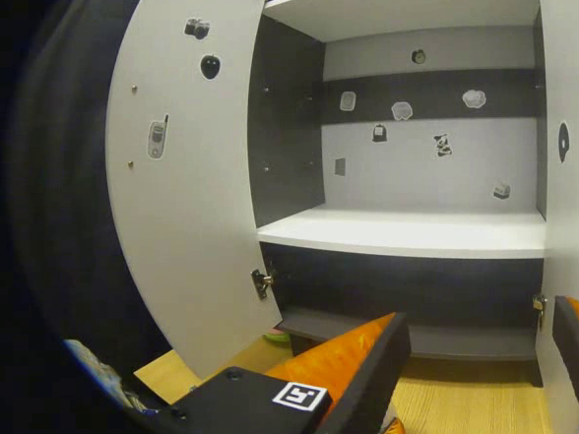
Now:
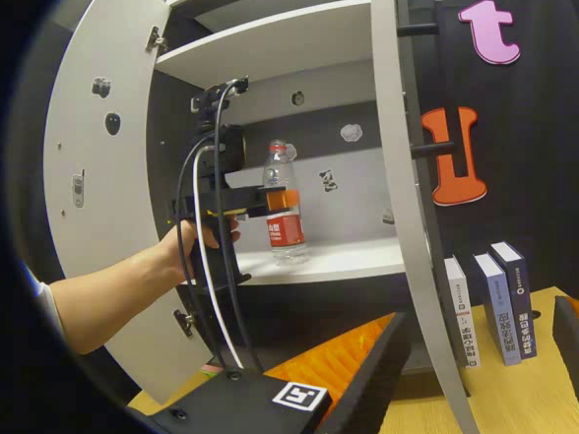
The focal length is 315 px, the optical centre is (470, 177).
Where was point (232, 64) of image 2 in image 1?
[349, 16]
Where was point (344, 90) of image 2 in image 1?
[470, 54]
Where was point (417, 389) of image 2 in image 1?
[490, 376]
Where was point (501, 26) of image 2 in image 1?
out of view
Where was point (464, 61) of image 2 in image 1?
out of view
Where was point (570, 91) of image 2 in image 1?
out of view
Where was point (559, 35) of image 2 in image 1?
out of view
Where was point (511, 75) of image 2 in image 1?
out of view
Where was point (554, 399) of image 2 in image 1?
out of view
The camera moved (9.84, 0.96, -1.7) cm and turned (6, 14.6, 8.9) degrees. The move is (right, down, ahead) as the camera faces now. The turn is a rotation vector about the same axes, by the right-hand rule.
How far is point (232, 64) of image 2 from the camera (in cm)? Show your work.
Same point in image 1: (349, 16)
Lens distortion: too large to triangulate
Depth by eye ≈ 51.3 cm
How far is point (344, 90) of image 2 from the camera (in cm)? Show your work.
Same point in image 1: (470, 54)
Lens distortion: too large to triangulate
Depth by eye ≈ 75.9 cm
